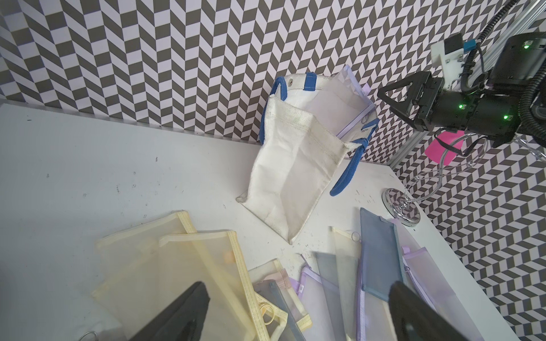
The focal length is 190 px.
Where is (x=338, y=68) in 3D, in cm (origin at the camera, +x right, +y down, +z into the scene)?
(15.0, -29.5, 54.1)

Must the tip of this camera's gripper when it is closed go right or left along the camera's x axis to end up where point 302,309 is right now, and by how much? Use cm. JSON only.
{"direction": "right", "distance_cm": 2.8}

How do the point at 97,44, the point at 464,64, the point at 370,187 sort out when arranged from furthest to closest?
the point at 370,187 > the point at 97,44 > the point at 464,64

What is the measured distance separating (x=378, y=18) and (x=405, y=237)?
1.828 feet

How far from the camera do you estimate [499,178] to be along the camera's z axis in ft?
1.974

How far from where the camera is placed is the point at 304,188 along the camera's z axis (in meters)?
0.351

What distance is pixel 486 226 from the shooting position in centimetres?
62.7

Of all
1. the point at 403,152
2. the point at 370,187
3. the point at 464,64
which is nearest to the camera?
the point at 464,64

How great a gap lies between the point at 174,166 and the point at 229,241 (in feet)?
0.692

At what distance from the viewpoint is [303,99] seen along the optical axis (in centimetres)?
47.1

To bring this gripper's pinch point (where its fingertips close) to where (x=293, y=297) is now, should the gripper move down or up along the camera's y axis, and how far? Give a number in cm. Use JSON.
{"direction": "down", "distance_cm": 14.3}

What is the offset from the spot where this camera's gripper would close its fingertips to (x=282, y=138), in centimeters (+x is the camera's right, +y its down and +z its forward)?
(-0.6, -11.8, 23.5)

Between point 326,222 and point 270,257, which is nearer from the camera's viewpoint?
point 270,257

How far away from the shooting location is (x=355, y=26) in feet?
1.552

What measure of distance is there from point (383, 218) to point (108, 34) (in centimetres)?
74.9

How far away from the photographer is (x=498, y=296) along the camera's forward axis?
59.3cm

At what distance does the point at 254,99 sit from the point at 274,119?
25.6 centimetres

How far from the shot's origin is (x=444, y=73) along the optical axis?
0.332m

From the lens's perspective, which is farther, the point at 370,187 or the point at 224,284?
the point at 370,187

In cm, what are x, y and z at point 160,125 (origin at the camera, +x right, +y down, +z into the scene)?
(-32.9, -13.4, 50.0)

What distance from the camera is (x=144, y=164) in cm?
40.4

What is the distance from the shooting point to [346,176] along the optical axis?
0.378m

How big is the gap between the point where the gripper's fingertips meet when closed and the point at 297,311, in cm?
27.9

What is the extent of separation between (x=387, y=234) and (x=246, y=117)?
0.501 m

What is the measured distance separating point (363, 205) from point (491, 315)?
42.6 cm

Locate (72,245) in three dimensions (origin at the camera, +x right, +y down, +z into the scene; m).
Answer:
(-0.309, 0.088, 0.276)

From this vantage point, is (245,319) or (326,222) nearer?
(245,319)
